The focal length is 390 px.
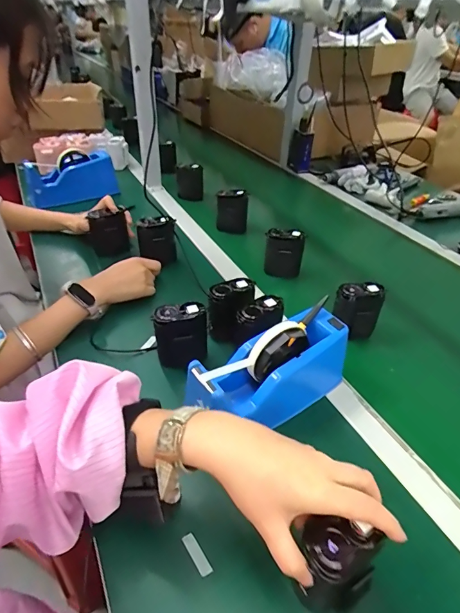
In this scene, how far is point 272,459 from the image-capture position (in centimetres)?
28.4

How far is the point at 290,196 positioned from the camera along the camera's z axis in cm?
134.6

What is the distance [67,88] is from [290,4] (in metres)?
0.972

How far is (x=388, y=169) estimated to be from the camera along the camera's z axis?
3.954ft

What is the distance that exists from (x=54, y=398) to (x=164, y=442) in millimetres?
101

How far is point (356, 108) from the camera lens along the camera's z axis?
1.186m

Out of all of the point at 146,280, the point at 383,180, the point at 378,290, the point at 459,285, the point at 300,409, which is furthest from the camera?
the point at 383,180

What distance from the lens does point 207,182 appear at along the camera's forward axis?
1.838m

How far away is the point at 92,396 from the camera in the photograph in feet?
1.050

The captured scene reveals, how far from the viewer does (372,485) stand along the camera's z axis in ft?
0.980

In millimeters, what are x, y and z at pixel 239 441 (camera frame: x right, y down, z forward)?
(8, 102, 291)

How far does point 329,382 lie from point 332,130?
1078 millimetres

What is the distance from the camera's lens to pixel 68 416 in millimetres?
294

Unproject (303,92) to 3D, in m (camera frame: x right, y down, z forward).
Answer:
(0.218, -0.634, 1.139)

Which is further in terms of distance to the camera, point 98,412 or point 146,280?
point 146,280

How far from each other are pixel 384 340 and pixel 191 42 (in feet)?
7.025

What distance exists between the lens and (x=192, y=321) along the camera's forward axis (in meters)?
0.481

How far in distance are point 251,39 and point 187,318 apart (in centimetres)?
205.5

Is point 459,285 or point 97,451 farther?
point 459,285

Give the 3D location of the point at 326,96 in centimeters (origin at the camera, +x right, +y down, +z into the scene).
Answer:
(30.6, -67.1, 122.8)

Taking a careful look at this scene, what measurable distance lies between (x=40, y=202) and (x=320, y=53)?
900 mm

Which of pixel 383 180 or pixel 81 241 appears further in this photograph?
pixel 383 180

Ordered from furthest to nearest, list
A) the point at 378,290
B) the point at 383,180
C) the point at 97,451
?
the point at 383,180, the point at 378,290, the point at 97,451
